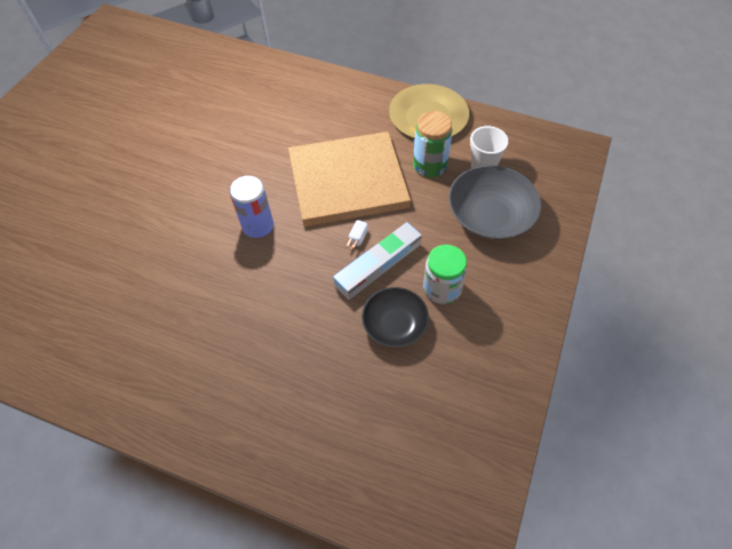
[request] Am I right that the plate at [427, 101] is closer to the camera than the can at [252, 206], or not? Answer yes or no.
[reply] no
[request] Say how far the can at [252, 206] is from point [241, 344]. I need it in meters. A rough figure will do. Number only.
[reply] 0.3
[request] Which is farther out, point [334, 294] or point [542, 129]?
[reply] point [542, 129]
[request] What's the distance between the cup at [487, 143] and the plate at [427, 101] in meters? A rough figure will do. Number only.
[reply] 0.2
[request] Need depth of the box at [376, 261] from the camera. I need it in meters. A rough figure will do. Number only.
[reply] 1.1
